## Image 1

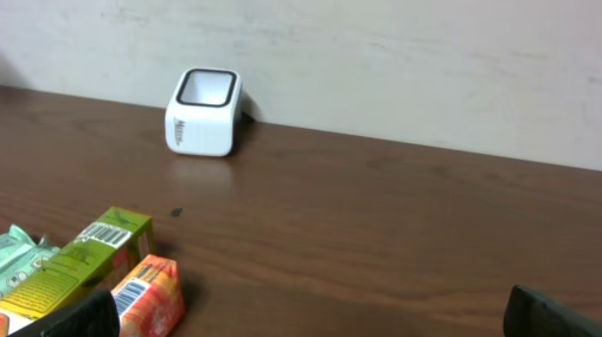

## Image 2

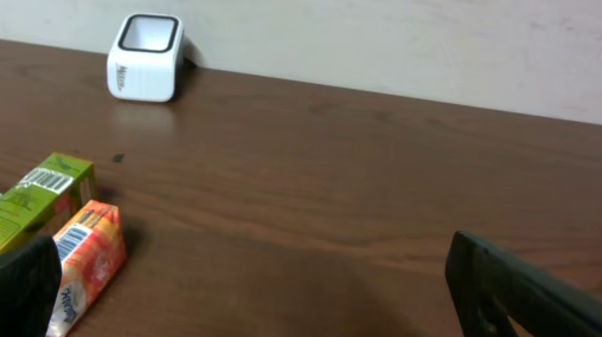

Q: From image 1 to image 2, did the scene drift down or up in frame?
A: up
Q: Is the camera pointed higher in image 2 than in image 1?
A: no
